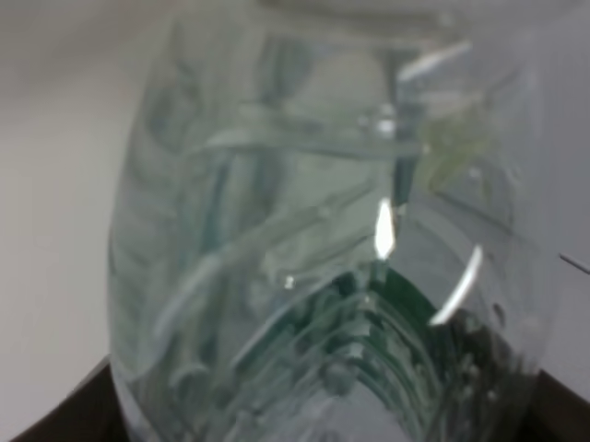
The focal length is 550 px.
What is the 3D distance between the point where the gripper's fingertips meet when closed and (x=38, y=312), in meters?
0.212

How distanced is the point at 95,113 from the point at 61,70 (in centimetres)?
2.9

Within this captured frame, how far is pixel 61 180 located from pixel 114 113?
0.038 metres

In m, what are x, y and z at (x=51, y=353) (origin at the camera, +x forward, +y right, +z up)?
(0.310, -0.133, -0.071)

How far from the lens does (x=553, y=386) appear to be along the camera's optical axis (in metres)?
0.088

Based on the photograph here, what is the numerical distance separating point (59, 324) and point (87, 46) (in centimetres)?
15.7

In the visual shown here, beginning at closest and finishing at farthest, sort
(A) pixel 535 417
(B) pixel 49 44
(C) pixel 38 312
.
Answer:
(A) pixel 535 417
(B) pixel 49 44
(C) pixel 38 312

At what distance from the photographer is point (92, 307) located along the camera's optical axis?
0.322 metres

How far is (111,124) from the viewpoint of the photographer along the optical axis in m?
0.254

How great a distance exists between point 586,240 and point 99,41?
0.296m

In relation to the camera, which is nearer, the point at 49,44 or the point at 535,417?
the point at 535,417

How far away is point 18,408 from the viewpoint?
315 millimetres

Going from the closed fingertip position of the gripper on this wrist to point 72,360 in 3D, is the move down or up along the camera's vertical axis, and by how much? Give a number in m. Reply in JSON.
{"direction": "down", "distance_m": 0.050}

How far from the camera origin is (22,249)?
0.250 meters

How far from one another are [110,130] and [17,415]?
178 millimetres

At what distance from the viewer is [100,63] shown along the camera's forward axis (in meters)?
0.230

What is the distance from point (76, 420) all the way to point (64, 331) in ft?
0.833

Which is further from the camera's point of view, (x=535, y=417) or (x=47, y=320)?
(x=47, y=320)

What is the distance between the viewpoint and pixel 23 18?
19.1 centimetres

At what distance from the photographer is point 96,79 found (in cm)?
23.3

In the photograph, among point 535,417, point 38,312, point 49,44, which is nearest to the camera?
point 535,417

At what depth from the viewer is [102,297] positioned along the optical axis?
1.068ft

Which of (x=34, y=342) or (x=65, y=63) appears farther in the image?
(x=34, y=342)

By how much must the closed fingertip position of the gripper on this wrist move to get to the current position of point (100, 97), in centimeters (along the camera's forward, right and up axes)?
(12.0, -8.7, 8.5)

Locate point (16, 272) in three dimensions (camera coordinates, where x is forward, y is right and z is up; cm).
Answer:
(25.5, -12.5, -2.2)

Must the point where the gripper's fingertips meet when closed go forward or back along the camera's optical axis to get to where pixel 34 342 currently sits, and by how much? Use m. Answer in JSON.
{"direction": "forward", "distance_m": 0.173}

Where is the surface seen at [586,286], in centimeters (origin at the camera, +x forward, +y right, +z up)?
(34.7, 18.2, -3.9)
